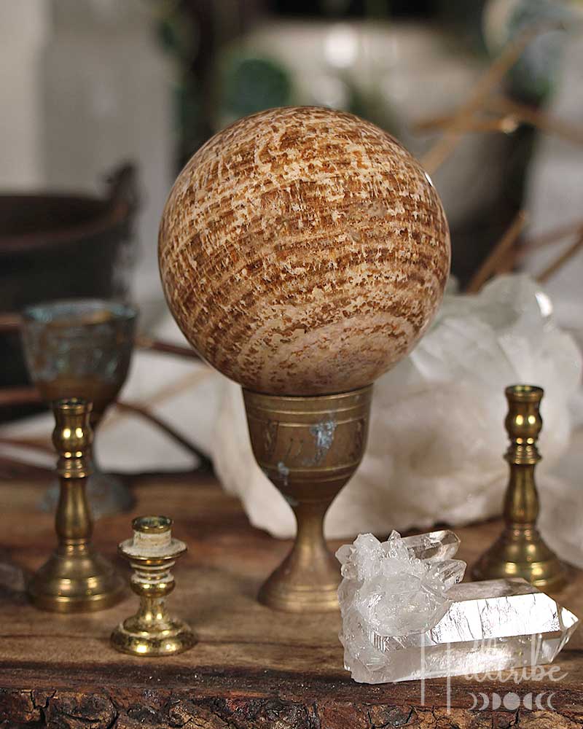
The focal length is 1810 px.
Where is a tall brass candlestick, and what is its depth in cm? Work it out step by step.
Location: (73, 526)
Edges: (72, 398), (75, 611)
Size in the image = sqrt((75 - 72)**2 + (611 - 398)**2) = 213 px
True size ~ 7.2 cm
Distance = focal length * true size / size in the image = 1810 * 7.2 / 213 = 61.2 cm
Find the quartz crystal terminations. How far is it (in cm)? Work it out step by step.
Location: (439, 613)
Edges: (338, 595), (570, 637)
Size in the image = sqrt((570 - 338)**2 + (637 - 595)**2) = 236 px
True size ~ 7.3 cm
Distance = focal length * true size / size in the image = 1810 * 7.3 / 236 = 56.0 cm
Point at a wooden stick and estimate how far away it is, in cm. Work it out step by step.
Location: (479, 98)
Edges: (425, 168), (544, 23)
Size in the image = sqrt((544 - 425)**2 + (168 - 23)**2) = 188 px
True size ~ 9.1 cm
Distance = focal length * true size / size in the image = 1810 * 9.1 / 188 = 87.6 cm
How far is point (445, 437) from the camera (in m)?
0.656
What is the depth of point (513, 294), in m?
0.682
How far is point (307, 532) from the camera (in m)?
0.613
